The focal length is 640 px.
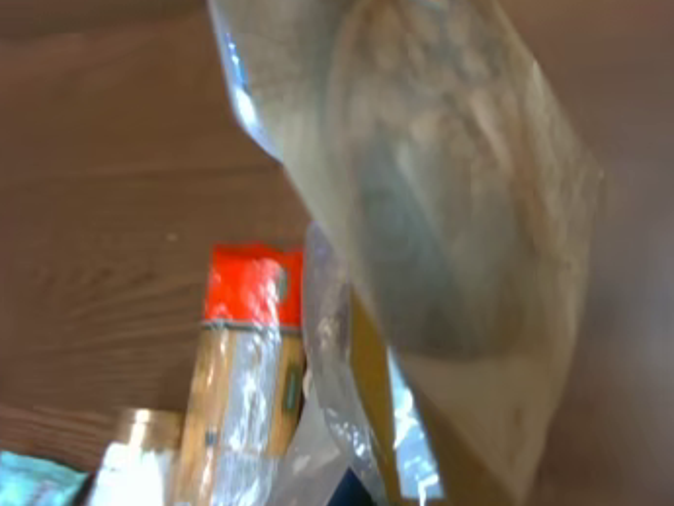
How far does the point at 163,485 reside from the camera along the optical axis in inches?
17.48

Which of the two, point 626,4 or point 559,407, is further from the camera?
point 626,4

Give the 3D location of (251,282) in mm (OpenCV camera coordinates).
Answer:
(-58, 20, 449)

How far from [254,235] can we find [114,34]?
297 millimetres

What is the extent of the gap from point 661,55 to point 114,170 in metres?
0.46

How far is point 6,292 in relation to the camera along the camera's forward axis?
2.049 ft

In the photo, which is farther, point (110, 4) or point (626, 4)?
point (110, 4)

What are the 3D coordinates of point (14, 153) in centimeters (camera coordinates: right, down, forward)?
(-32.4, -10.1, 67.8)

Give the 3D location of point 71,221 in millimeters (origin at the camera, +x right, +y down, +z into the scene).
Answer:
(-241, -28, 608)

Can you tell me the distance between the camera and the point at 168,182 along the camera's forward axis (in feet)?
1.84

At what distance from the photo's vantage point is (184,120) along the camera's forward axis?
0.57 metres

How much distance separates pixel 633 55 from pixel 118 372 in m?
0.45

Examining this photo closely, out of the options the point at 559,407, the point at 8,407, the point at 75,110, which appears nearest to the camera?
the point at 559,407

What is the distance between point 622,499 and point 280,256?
10.55 inches

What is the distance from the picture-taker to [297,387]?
1.427 feet

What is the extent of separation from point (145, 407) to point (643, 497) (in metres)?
0.36

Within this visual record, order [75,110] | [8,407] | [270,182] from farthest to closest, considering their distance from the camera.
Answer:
[75,110]
[8,407]
[270,182]

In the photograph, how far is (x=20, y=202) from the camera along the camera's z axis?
65.1 centimetres

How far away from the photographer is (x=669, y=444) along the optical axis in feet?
1.08

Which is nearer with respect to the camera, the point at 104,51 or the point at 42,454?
the point at 42,454

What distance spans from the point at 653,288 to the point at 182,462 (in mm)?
328

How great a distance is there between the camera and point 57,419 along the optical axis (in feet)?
1.81

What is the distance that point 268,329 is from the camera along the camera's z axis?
0.44 metres
